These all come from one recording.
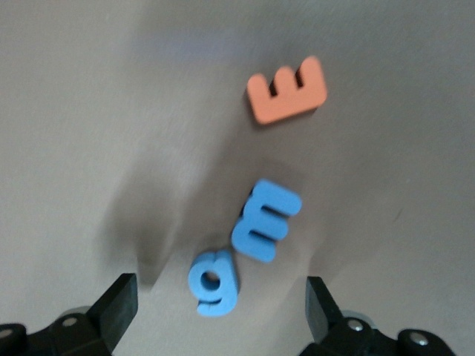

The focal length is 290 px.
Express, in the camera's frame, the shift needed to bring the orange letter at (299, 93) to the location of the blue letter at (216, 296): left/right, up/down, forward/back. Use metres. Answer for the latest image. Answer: Left by 0.037 m, down by 0.097 m, forward by 0.026 m
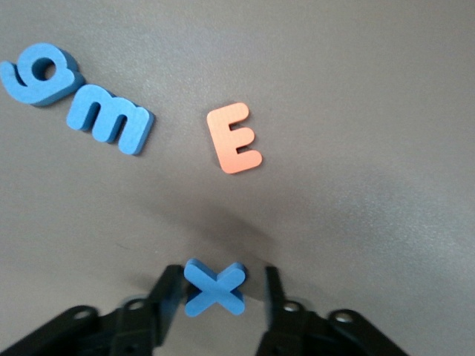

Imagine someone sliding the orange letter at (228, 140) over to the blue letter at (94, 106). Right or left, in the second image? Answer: Left
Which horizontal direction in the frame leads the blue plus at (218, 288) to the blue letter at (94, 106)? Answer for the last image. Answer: Left
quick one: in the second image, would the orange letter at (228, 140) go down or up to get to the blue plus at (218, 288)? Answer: Down
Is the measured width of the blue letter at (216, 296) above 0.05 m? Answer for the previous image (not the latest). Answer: No
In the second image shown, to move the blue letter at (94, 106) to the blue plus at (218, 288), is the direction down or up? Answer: Down
